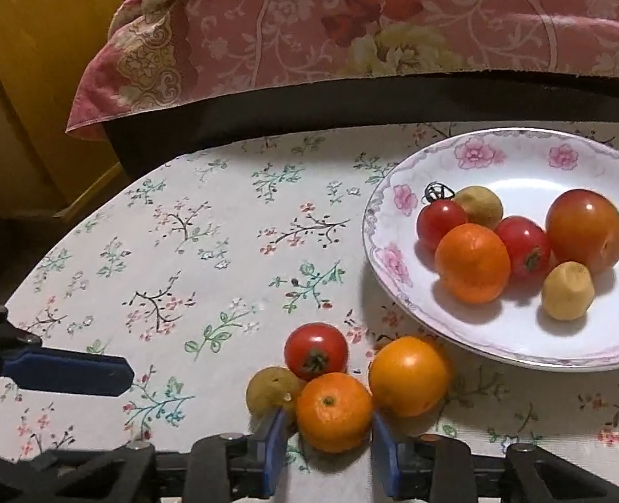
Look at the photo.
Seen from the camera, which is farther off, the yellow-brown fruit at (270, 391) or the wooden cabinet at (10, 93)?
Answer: the wooden cabinet
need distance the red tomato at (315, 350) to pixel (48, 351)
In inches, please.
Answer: 4.4 inches
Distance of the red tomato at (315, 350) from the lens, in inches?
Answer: 6.8 inches
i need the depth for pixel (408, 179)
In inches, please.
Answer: 9.6 inches
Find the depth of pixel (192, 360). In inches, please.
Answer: 8.6 inches
